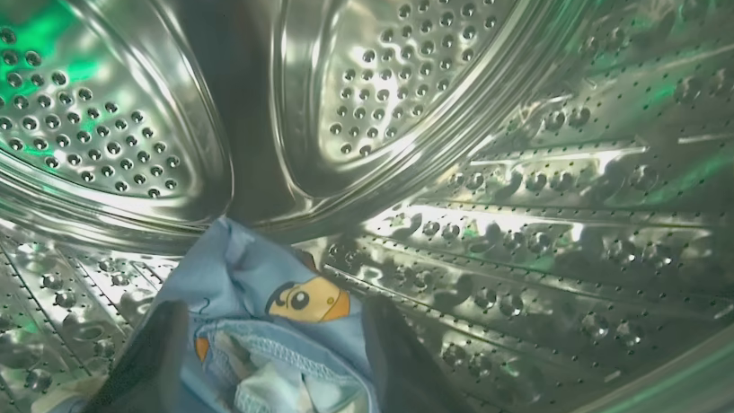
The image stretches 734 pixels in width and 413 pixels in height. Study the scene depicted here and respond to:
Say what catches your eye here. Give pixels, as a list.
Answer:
- light blue garment (296, 299)

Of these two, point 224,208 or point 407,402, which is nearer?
point 407,402

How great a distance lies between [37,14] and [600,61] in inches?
13.14

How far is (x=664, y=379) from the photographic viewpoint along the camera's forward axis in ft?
0.43

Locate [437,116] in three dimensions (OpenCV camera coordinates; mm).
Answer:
(48, -63, 333)

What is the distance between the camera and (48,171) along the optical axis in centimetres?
29.1

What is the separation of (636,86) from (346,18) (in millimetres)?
175

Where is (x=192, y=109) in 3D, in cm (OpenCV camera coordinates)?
(-12.7, -7.2, 31.5)

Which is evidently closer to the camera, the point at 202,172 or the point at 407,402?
the point at 407,402

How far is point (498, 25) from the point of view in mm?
310

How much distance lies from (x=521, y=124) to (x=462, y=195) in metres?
0.06

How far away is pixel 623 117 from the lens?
10.10 inches

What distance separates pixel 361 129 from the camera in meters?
0.35

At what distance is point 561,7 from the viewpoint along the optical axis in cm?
29.1

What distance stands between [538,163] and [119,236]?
29.1 centimetres

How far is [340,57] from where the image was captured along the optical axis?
327mm

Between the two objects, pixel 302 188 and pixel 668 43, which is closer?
pixel 668 43

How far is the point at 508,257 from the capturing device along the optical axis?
0.27 meters
